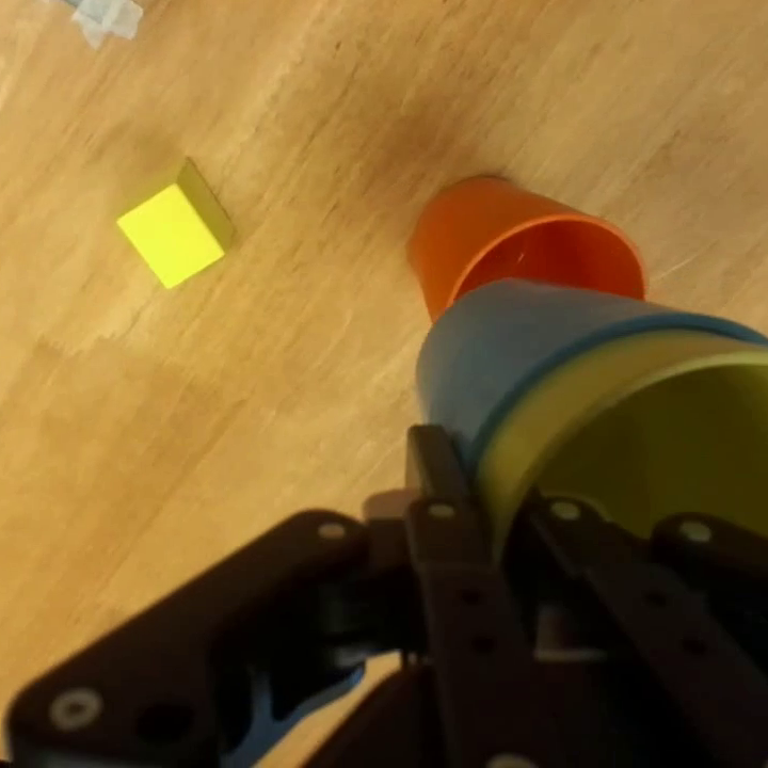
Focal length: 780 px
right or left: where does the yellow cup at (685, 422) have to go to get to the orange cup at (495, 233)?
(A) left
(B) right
A
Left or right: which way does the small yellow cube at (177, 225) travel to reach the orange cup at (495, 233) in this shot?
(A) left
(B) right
B
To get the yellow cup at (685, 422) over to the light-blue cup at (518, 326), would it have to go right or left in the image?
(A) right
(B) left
B
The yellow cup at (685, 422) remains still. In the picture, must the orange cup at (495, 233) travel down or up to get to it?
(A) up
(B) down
B
